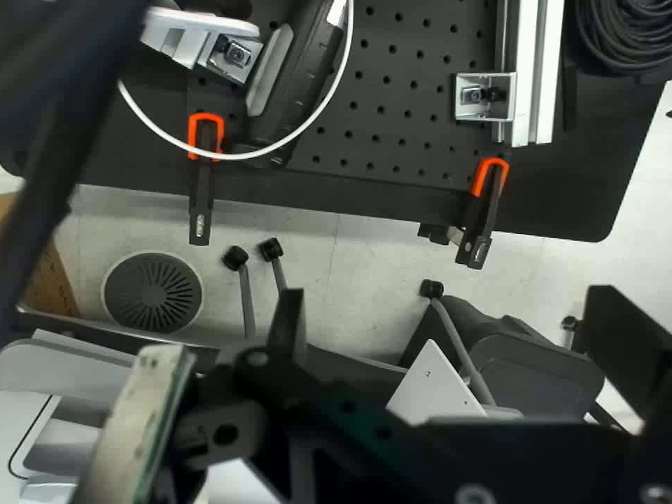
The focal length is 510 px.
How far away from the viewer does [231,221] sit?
1264mm

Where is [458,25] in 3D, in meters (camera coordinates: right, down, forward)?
(0.105, -0.193, 0.433)

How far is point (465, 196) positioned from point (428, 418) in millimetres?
328

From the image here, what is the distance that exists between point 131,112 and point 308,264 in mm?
952

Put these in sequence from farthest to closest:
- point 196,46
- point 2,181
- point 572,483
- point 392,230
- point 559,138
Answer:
point 392,230, point 2,181, point 559,138, point 196,46, point 572,483

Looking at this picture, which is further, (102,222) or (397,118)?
(102,222)

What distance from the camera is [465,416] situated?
0.63 m

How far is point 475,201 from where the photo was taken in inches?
19.58

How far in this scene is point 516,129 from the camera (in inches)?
17.44

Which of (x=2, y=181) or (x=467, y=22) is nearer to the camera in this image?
(x=467, y=22)

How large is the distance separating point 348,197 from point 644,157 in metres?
1.35

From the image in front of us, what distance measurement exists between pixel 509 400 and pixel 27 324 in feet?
3.43

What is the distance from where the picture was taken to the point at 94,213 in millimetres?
1188

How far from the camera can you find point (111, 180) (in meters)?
0.44

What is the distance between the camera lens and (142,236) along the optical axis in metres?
1.23

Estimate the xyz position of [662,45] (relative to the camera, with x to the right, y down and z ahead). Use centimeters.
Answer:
(29.7, -18.8, 45.6)

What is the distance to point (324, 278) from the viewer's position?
1387mm

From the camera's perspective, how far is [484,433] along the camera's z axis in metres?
0.09

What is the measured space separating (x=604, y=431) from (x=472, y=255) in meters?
0.41

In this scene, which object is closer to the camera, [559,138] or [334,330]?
[559,138]

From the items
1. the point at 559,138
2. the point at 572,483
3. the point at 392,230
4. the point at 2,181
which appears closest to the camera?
the point at 572,483

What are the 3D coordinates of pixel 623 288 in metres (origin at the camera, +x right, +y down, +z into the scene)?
(0.940, 0.118, 1.648)

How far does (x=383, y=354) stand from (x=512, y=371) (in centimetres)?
42.3
